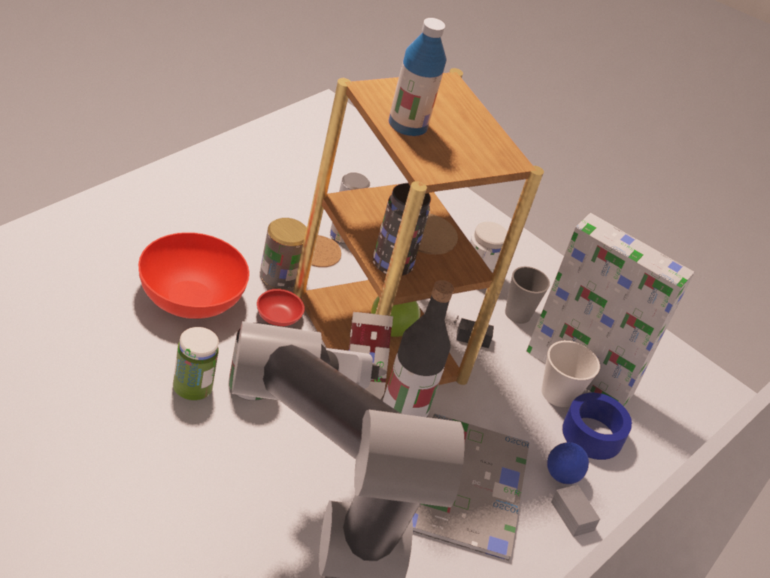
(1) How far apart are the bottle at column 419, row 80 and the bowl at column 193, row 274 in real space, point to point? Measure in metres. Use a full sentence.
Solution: Between the bottle at column 419, row 80 and the bowl at column 193, row 274, the distance is 0.6m.
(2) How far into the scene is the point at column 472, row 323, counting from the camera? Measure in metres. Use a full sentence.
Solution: From where the picture was taken, the point at column 472, row 323 is about 2.2m away.
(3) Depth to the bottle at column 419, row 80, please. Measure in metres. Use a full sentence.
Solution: The camera is separated from the bottle at column 419, row 80 by 1.7m.
